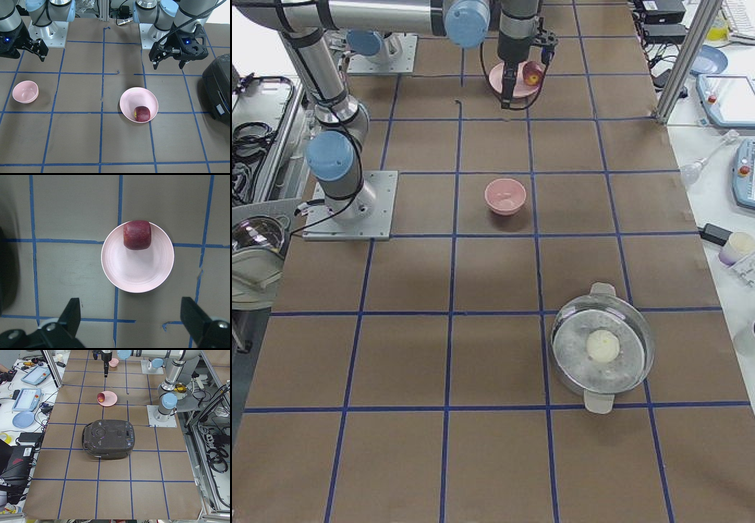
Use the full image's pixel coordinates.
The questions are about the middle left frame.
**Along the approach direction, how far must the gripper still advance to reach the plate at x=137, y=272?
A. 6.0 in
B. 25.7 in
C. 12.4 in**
C

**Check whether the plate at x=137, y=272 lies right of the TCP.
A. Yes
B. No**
A

